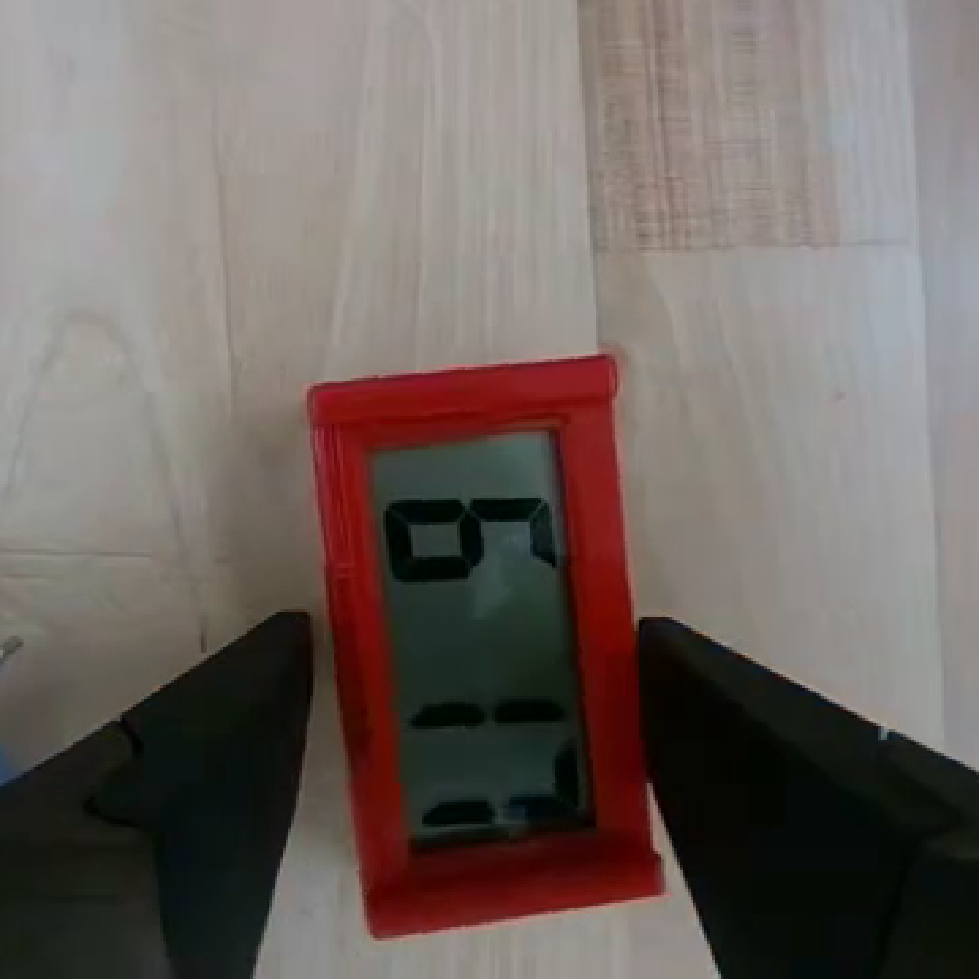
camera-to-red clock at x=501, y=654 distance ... 93 millimeters
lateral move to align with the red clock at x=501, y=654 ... 2 millimeters to the right
